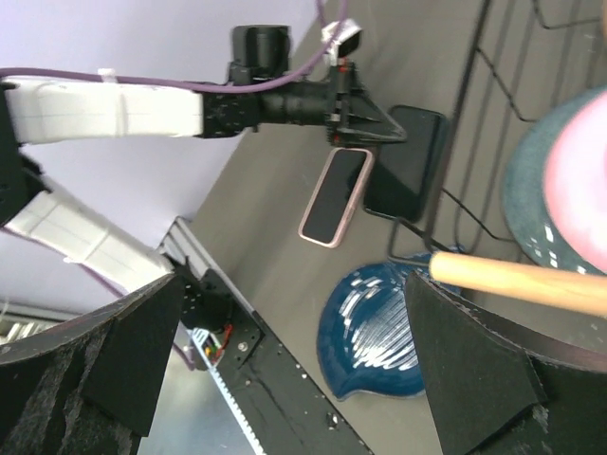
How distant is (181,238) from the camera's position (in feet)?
2.642

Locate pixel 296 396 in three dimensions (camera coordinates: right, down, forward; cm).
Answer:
(-0.9, 21.8, 48.6)

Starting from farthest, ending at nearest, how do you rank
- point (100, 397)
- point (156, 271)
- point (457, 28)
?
point (457, 28), point (156, 271), point (100, 397)

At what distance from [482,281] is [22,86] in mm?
400

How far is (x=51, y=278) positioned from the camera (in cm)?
74.0

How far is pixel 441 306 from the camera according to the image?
0.368 feet

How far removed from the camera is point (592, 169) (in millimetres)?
301

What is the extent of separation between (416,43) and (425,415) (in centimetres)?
51.1

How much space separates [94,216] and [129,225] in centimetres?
39.1

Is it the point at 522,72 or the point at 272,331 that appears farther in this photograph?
the point at 272,331

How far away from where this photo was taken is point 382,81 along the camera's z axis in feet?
1.901

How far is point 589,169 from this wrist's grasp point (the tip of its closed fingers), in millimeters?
293

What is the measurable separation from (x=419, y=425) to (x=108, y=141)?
68.8 centimetres

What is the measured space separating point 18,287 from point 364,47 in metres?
0.786

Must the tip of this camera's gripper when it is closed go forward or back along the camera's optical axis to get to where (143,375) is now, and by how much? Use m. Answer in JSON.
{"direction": "back", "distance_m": 0.038}

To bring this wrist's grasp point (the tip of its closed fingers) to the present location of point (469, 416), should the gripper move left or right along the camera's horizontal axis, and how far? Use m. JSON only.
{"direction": "right", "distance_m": 0.046}

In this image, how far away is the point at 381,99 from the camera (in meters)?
0.568

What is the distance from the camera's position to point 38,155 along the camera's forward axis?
2.103ft

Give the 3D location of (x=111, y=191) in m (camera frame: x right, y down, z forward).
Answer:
(-0.384, -0.079, 0.739)

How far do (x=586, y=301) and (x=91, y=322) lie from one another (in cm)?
20.0

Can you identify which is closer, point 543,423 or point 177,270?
point 543,423

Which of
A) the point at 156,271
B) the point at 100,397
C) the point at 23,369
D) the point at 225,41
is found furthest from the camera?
the point at 225,41

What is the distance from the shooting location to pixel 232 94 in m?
0.438

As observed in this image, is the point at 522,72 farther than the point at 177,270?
No

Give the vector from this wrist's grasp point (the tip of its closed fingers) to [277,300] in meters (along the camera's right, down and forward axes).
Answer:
(-0.036, 0.087, 0.418)

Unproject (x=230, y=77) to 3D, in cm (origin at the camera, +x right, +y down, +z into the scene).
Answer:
(-9.0, -19.0, 45.8)

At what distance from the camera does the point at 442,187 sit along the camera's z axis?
0.293 metres
